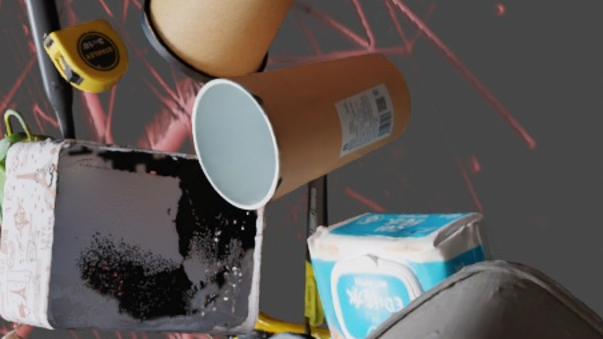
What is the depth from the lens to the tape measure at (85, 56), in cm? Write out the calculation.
Edges: (44, 50), (127, 50)
True size across the line of sight ~ 6.6 cm
Apparent size = 127 - 44 = 83 px
Focal length ~ 1220 px
Distance = focal length * true size / apparent size = 1220 * 6.6 / 83 = 97.0 cm
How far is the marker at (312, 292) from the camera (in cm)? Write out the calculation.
Edges: (317, 178), (314, 333)
True size across the line of sight ~ 11.0 cm
Apparent size = sqrt((317 - 314)**2 + (333 - 178)**2) = 155 px
Distance = focal length * true size / apparent size = 1220 * 11.0 / 155 = 86.6 cm
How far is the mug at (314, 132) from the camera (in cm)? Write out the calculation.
Edges: (193, 147), (411, 107)
True size across the line of sight ~ 13.5 cm
Apparent size = sqrt((411 - 193)**2 + (147 - 107)**2) = 222 px
Distance = focal length * true size / apparent size = 1220 * 13.5 / 222 = 74.2 cm
